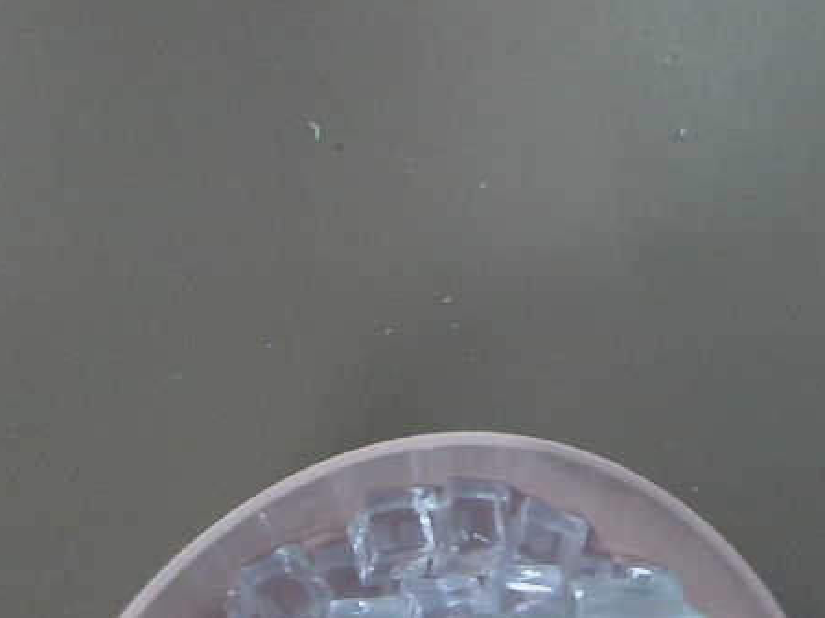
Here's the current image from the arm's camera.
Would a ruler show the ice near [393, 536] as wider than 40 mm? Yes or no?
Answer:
No
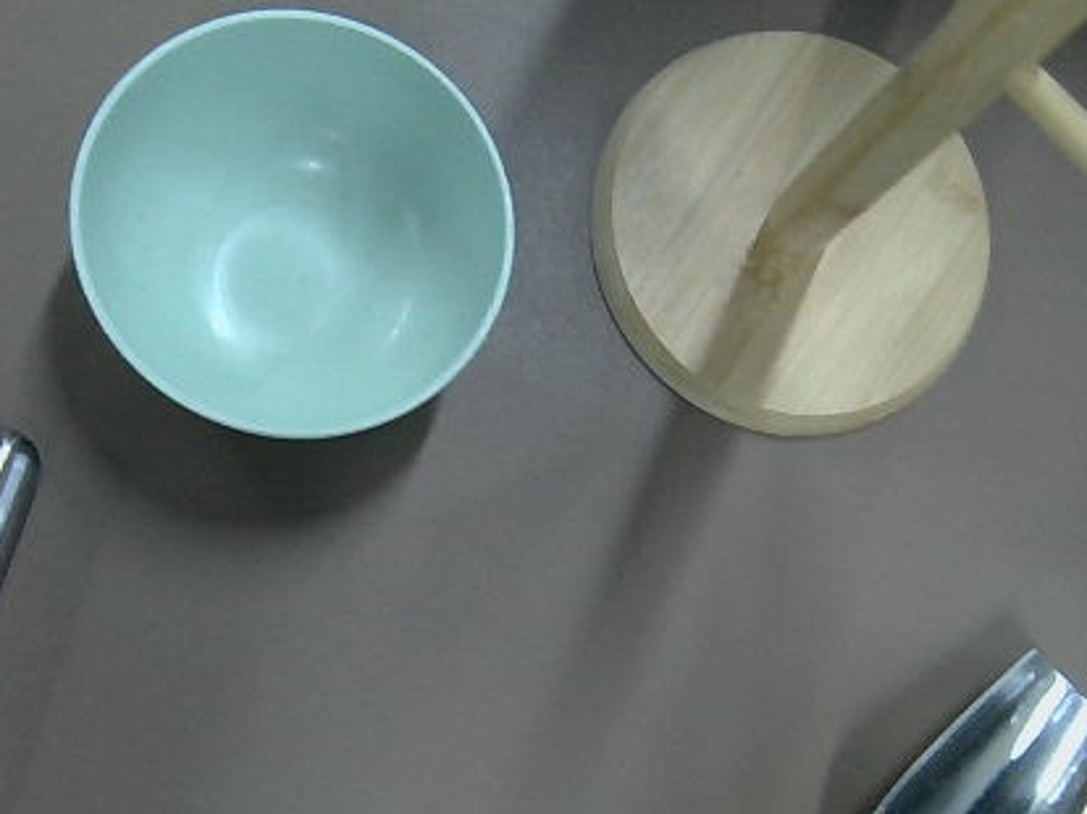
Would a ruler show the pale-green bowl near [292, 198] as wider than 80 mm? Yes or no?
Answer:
Yes
